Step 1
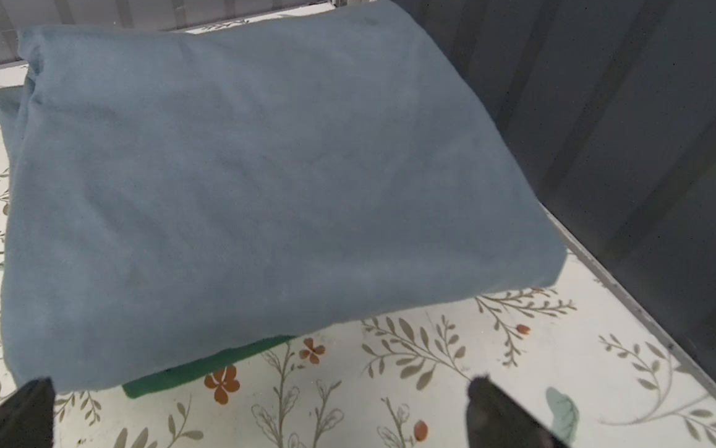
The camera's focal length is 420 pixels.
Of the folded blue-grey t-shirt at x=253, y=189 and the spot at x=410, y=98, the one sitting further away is the spot at x=410, y=98.
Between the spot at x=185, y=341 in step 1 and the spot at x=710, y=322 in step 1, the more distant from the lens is the spot at x=710, y=322 in step 1.
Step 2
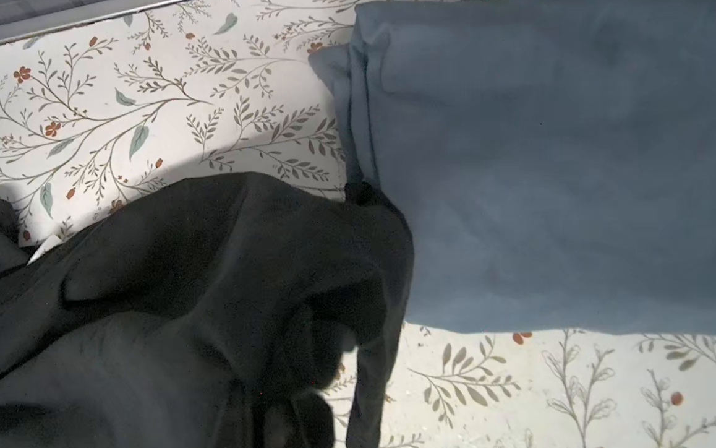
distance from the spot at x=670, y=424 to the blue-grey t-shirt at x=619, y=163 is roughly 15.2 centimetres
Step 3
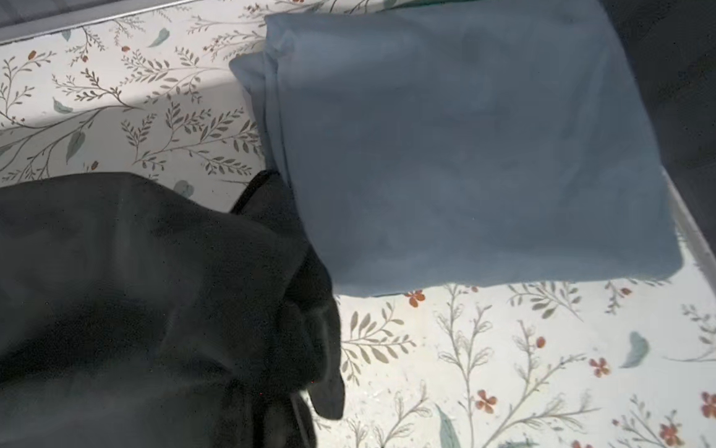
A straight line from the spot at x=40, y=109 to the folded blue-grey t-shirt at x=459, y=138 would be 38.5 centimetres long.
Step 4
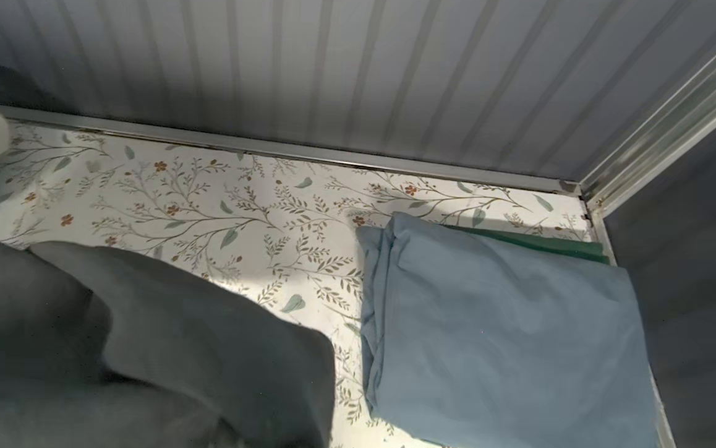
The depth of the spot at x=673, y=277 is 60.2 centimetres.
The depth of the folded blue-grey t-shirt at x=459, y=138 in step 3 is 31.9 centimetres.
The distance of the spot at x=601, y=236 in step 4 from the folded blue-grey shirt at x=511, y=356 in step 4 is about 30.6 centimetres.
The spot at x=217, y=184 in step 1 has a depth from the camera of 19.1 centimetres.
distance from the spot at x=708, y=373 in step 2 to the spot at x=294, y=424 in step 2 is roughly 33.2 centimetres
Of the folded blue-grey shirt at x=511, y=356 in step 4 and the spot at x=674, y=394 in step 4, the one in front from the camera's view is the folded blue-grey shirt at x=511, y=356 in step 4.
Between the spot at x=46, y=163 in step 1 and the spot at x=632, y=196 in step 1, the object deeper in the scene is the spot at x=632, y=196 in step 1.
